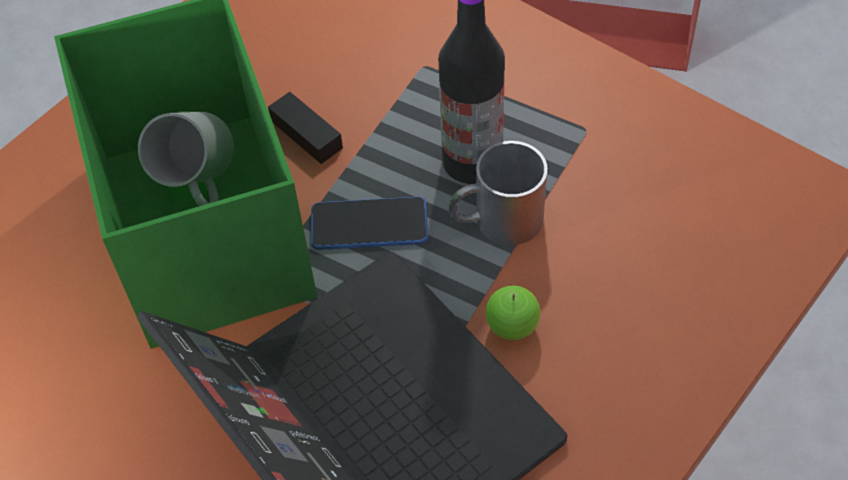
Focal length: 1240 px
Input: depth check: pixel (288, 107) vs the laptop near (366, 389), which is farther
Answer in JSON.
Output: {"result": "pixel (288, 107)"}
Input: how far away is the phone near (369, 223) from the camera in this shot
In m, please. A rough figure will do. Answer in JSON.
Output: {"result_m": 1.5}
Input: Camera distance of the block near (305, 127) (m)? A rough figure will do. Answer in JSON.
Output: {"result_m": 1.6}
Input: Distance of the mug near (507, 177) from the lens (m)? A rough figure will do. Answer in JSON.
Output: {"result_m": 1.5}
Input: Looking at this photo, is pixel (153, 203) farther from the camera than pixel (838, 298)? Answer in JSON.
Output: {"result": false}
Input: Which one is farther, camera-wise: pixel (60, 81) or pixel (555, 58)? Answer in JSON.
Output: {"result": "pixel (60, 81)"}
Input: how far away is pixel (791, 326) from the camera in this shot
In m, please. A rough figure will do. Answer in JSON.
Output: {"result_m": 1.4}
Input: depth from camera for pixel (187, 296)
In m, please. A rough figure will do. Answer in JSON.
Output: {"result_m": 1.4}
